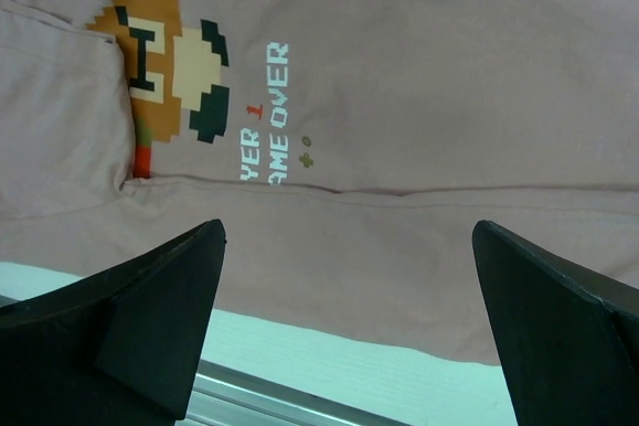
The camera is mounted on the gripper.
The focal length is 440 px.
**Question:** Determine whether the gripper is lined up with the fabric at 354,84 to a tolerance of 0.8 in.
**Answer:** Nope.

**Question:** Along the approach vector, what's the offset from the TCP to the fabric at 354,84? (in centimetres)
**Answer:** 14 cm.

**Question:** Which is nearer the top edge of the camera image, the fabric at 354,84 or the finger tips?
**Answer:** The fabric at 354,84.

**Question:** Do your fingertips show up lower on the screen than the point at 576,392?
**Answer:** Nope.

